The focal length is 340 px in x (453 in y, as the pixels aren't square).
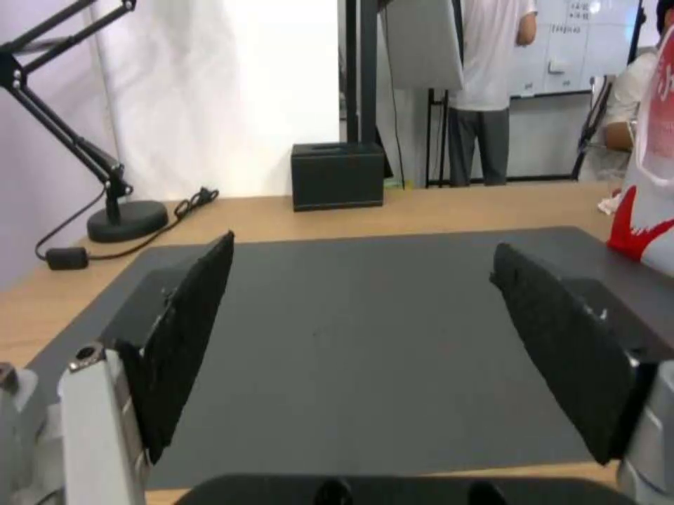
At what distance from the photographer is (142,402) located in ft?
0.266

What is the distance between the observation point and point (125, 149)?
835mm

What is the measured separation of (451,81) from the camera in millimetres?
1783

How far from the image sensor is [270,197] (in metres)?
0.847

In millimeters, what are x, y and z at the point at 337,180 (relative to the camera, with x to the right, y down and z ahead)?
(3, -116, 735)

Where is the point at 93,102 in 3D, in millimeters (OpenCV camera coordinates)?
(-555, -258, 774)

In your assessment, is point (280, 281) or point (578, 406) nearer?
point (578, 406)

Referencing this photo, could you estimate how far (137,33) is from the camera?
2.522 feet

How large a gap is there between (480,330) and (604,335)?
0.339m

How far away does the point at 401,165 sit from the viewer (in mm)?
3035

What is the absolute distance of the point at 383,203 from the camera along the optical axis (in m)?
0.780

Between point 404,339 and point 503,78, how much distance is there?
6.689 ft

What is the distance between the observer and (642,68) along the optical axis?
1806 millimetres

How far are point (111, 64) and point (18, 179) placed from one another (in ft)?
1.031

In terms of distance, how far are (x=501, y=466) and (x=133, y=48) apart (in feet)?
3.013

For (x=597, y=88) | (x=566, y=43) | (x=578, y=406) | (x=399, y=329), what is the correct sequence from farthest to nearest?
(x=566, y=43) → (x=597, y=88) → (x=399, y=329) → (x=578, y=406)

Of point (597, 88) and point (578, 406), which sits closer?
point (578, 406)

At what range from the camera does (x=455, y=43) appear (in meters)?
1.662

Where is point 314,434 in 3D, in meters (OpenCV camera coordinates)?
(-0.019, 0.119, 0.294)

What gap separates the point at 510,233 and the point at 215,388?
53.6 centimetres

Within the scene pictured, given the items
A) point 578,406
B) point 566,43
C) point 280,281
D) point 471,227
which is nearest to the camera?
point 578,406

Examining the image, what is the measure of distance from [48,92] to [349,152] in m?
0.685

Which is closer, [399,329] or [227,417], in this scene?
[227,417]
